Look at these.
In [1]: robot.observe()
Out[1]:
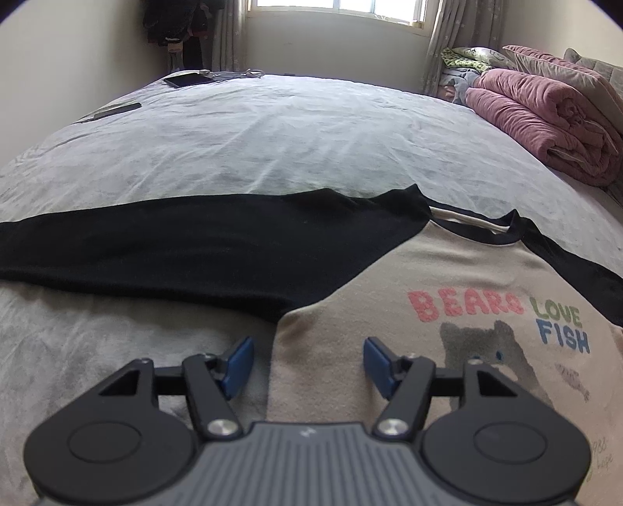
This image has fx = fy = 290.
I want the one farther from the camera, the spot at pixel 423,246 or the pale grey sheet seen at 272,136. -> pale grey sheet seen at 272,136
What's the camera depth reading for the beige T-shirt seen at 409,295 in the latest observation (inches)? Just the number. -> 8.0
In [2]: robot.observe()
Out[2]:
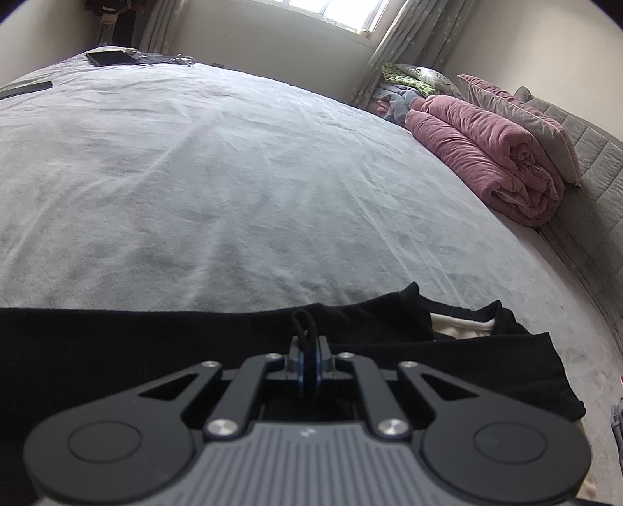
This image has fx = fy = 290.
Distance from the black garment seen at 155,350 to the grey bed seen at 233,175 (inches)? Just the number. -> 8.9
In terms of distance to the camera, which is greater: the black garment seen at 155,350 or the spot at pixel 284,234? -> spot at pixel 284,234
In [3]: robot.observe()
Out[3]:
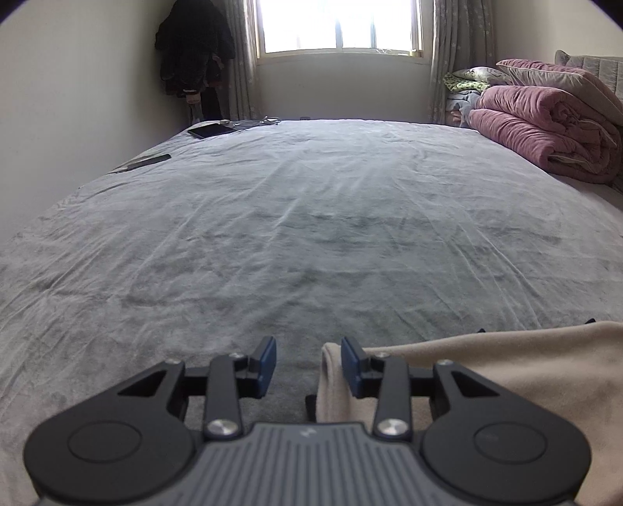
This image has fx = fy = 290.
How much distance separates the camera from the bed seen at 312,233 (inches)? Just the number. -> 14.2
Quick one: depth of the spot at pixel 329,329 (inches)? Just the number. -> 9.1
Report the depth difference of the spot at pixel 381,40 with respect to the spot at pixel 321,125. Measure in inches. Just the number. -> 28.0
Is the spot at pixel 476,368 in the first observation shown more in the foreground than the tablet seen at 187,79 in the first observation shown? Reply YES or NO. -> YES
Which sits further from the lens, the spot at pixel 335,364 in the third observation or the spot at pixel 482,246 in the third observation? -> spot at pixel 482,246 in the third observation
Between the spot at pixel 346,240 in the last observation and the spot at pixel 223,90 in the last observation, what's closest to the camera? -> spot at pixel 346,240 in the last observation
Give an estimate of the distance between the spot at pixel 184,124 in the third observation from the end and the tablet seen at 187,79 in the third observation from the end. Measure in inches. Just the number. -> 32.0
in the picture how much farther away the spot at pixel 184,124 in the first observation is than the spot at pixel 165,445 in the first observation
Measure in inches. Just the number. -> 17.5
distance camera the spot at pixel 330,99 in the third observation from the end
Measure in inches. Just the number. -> 28.7
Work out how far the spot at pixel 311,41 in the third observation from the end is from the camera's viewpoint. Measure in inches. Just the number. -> 67.5
